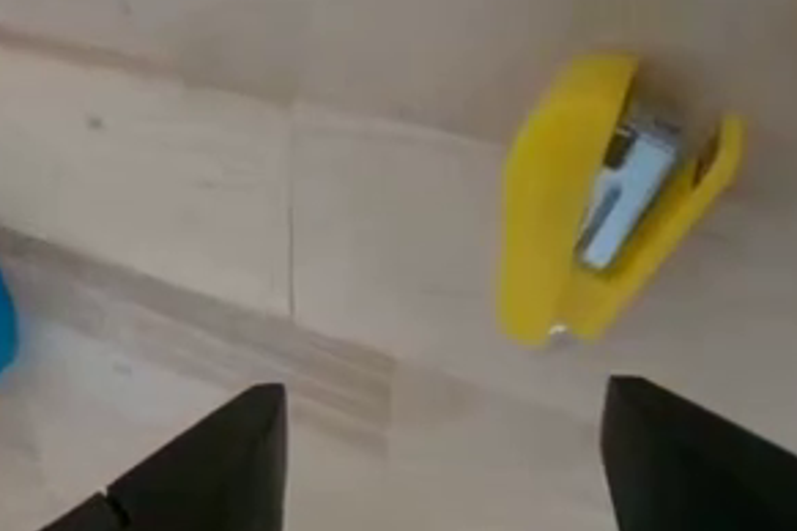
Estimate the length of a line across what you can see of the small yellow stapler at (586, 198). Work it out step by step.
True size ≈ 2.5 cm
Edge pixels: (514, 146), (667, 257)
Size in pixels = √((667 - 514)² + (257 - 146)²) = 189 px
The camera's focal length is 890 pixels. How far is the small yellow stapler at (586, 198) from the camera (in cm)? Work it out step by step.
Depth = focal length × true size / size in pixels = 890 × 2.5 / 189 = 11.8 cm
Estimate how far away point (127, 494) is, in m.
0.074
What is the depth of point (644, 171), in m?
0.111
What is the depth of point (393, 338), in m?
0.164
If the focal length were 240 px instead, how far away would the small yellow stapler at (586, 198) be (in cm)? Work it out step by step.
Depth = focal length × true size / size in pixels = 240 × 2.5 / 189 = 3.2 cm
